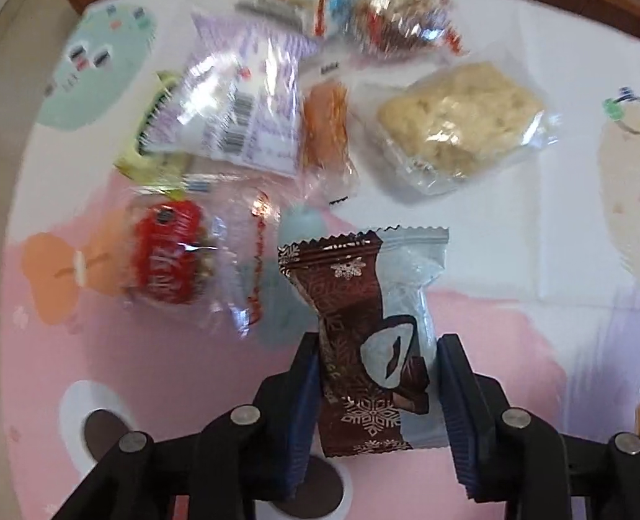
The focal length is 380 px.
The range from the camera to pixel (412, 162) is 159 mm.
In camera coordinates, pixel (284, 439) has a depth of 74 mm.
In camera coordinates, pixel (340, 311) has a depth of 108 mm.
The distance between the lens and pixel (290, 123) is 169 mm.
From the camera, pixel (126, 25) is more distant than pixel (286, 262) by 98 mm.
